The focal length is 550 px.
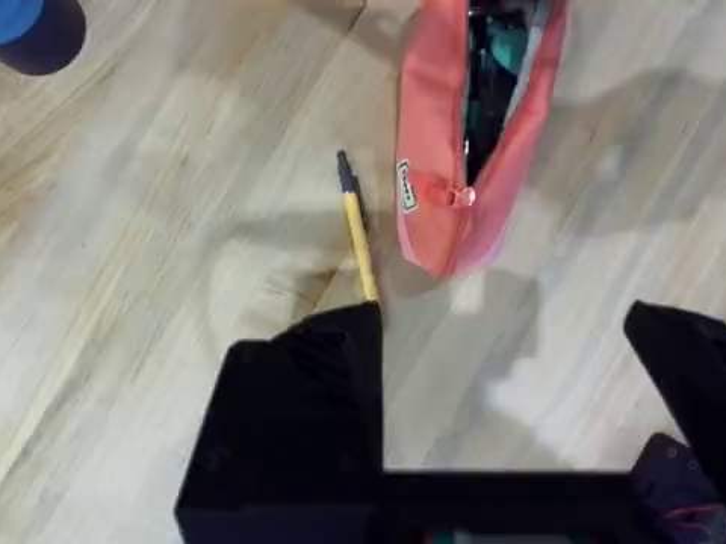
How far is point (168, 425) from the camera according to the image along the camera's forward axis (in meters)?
0.434

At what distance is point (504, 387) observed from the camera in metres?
0.439

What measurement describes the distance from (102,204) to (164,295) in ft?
0.278

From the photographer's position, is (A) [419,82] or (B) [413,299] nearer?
(A) [419,82]

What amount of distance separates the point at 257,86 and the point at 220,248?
0.428ft

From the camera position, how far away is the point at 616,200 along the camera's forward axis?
441 millimetres

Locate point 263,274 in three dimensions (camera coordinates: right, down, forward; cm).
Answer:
(-7.8, 0.2, 43.6)

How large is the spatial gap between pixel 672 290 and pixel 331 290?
277 millimetres

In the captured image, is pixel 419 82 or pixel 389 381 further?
pixel 389 381

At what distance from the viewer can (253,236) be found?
0.436 m

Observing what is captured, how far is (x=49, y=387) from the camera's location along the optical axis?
433mm

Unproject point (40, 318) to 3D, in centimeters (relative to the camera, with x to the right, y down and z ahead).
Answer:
(-24.9, 3.6, 43.3)

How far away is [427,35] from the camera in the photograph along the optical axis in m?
0.373

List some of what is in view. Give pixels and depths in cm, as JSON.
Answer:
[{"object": "yellow pen", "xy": [360, 242], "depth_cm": 42.8}]

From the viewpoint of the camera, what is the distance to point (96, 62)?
1.427 ft

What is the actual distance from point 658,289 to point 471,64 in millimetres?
235

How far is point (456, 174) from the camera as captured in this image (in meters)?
0.350
